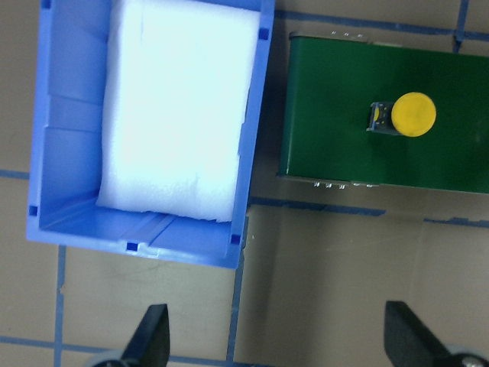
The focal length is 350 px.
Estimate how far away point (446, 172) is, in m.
0.388
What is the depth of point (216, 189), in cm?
42.9
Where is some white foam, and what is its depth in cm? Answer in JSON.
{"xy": [180, 57], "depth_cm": 41.3}
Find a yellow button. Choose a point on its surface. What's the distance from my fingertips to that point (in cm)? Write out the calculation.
Where the fingertips would meet: pixel (274, 312), depth ≈ 16.0 cm
Yellow button: pixel (413, 115), depth ≈ 31.0 cm
Forward = object depth - fingertip depth = 31.0 - 16.0 = 15.0 cm
Right of the fingertips ≈ 13.4 cm
Down from the fingertips ≈ -11.9 cm
Straight-line distance = √(forward² + right² + down²) = √(15.0² + 13.4² + (-11.9)²) = 23.4 cm
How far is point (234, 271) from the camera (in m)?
0.475
